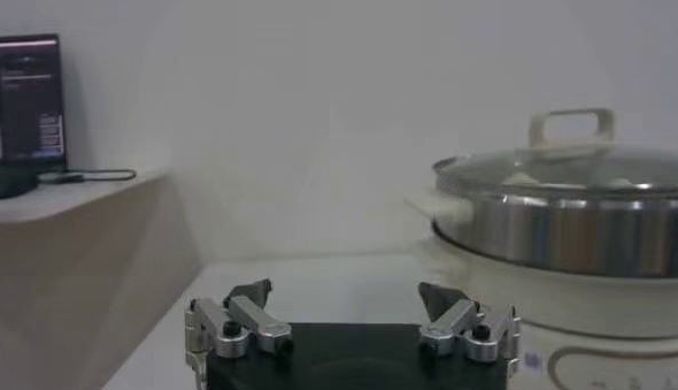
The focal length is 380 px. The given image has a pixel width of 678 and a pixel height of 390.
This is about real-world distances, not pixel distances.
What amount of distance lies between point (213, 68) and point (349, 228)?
410 mm

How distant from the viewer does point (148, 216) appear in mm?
765

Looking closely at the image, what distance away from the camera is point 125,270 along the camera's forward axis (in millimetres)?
787

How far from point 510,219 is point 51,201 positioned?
20.16 inches

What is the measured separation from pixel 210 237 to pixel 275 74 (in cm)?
35.3

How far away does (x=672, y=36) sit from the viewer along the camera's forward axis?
700 millimetres

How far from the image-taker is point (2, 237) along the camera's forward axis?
769 millimetres

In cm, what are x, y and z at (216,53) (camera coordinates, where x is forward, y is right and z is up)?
(71.1, -23.3, 26.8)

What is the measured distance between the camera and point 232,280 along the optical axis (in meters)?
0.696

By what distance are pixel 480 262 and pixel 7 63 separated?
87.6 cm

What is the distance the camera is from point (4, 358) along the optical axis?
2.715 ft

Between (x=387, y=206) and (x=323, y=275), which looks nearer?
(x=323, y=275)

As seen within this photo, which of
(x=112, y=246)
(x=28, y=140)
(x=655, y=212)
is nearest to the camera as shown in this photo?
(x=655, y=212)

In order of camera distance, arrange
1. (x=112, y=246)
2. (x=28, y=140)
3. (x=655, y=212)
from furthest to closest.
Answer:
(x=112, y=246) > (x=28, y=140) > (x=655, y=212)

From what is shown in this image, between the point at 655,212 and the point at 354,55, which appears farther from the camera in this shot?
the point at 354,55

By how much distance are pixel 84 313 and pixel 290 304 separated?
526 millimetres

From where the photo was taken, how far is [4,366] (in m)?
0.831

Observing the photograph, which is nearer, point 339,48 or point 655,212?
point 655,212

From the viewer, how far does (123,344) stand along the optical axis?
82.3 centimetres

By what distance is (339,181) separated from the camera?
0.756 m

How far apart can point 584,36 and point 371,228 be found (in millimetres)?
540

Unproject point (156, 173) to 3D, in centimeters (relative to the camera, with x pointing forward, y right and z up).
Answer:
(68.9, -33.7, 4.0)

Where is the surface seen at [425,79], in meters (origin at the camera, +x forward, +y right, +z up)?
(0.724, 0.165, 0.219)
